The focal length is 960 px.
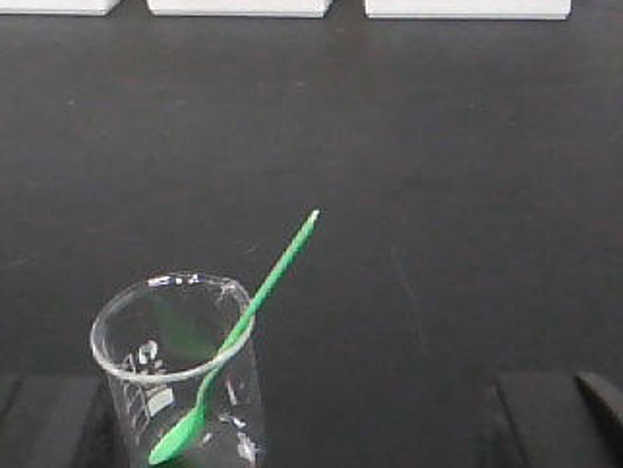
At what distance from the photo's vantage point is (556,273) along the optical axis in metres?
0.390

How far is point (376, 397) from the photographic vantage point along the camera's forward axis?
34.2cm

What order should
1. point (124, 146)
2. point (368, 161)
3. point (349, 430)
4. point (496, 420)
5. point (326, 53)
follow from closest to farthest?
point (496, 420) < point (349, 430) < point (368, 161) < point (124, 146) < point (326, 53)

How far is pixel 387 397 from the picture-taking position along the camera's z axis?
34.1 cm

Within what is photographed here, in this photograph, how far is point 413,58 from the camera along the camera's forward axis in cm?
56.9

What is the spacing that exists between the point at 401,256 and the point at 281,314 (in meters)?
0.061

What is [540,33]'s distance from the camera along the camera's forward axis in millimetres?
579

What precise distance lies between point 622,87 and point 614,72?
19 mm

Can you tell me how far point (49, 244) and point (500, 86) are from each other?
258 millimetres

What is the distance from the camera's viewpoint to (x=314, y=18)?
638mm

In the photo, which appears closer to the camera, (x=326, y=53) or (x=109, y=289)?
(x=109, y=289)

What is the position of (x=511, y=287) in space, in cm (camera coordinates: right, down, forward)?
(8.0, 2.1, 38.6)

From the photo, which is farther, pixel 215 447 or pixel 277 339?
pixel 277 339

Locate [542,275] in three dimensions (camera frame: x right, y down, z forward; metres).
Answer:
(0.093, 0.017, 0.390)

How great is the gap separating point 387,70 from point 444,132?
0.084 meters

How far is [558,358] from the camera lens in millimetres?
350

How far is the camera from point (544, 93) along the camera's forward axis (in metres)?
0.517

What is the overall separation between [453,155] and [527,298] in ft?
0.380

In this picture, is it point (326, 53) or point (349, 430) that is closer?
point (349, 430)

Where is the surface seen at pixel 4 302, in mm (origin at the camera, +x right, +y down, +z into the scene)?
(-131, 29, 411)

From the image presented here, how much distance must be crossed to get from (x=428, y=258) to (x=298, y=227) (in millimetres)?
64

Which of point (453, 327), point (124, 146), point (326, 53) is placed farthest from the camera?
point (326, 53)

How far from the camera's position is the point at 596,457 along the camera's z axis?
104 millimetres
